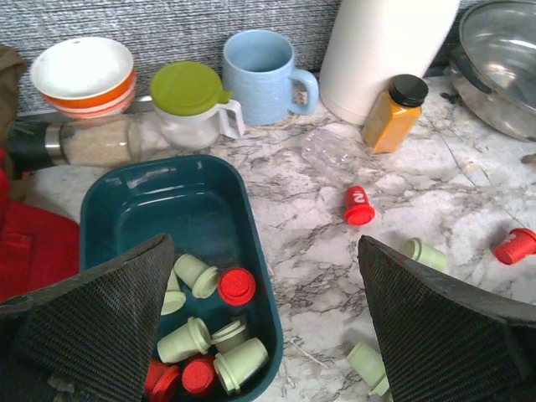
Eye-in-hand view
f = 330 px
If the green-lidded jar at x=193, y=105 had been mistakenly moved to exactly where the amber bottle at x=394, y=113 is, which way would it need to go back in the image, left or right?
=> left
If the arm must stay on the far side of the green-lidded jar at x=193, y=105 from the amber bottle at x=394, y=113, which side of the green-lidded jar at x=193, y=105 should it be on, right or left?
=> left
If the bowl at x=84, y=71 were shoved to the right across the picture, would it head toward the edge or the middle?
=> the middle
